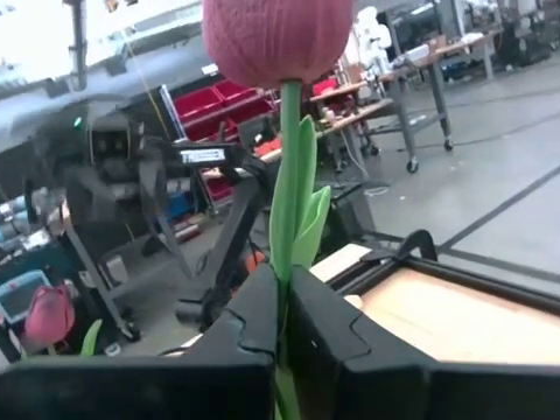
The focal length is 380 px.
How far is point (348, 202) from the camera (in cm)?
233.6
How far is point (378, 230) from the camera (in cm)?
283.2
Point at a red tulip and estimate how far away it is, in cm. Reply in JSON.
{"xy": [275, 40], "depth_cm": 8.8}
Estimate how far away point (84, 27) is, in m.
3.290
